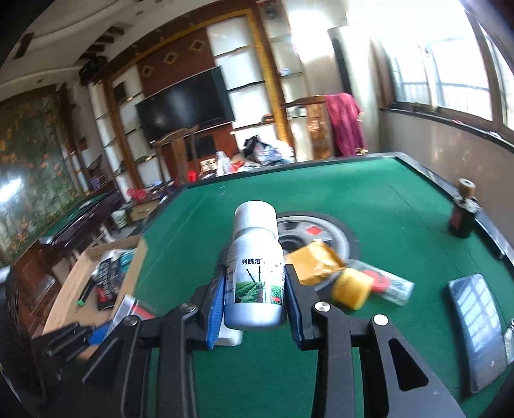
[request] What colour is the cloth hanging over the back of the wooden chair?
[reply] The cloth is a deep pink or magenta.
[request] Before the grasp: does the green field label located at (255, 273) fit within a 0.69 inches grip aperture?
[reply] No.
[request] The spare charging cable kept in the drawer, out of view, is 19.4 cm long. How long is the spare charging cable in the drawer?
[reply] The spare charging cable is 19.4 cm long.
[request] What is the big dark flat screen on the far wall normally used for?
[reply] Watching TV or videos
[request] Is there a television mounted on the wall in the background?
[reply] Yes, there is.
